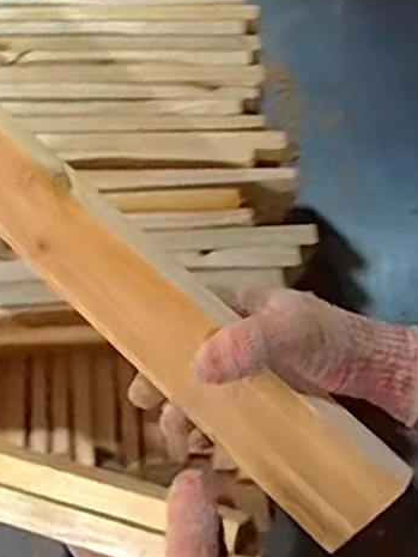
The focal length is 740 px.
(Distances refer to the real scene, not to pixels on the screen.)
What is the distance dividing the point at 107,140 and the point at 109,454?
266 millimetres

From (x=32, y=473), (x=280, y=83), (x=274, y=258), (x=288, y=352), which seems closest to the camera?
(x=288, y=352)

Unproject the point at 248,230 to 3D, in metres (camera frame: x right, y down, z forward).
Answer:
(0.033, -0.042, 0.629)

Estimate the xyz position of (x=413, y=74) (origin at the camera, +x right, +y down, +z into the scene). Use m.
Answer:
(0.289, -0.289, 1.030)

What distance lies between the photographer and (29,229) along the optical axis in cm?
50.1

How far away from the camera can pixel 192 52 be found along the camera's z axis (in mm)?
694

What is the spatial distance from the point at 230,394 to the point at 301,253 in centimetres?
19.5

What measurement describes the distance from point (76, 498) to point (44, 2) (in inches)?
18.96

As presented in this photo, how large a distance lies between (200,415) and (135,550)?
85 millimetres

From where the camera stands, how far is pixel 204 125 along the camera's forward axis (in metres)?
0.660

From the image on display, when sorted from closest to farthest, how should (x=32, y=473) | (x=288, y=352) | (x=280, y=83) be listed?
1. (x=288, y=352)
2. (x=32, y=473)
3. (x=280, y=83)

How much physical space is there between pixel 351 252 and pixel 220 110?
310mm

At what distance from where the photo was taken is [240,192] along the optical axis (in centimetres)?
64.2

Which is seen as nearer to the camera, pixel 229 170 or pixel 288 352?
pixel 288 352

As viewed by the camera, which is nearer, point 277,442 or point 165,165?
point 277,442

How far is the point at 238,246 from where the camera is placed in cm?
62.3

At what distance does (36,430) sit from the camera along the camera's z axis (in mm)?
638

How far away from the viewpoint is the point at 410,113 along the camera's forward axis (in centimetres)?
104.2

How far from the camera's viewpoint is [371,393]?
470mm

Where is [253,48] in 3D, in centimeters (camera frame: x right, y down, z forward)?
(4.4, -22.3, 69.5)

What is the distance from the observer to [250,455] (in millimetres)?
480

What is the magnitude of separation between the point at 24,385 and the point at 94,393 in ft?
0.198
